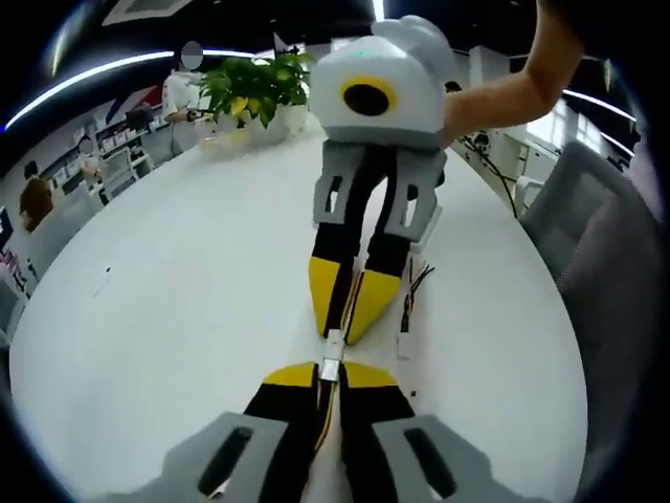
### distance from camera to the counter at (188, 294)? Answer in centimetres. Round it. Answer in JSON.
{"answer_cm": 17}

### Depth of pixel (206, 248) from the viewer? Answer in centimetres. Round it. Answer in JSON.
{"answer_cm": 22}

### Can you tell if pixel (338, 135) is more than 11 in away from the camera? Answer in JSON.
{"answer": false}

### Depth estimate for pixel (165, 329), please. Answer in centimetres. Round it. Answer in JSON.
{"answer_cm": 14}

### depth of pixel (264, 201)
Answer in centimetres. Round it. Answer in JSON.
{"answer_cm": 29}

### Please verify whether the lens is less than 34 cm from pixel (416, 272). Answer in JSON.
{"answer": true}

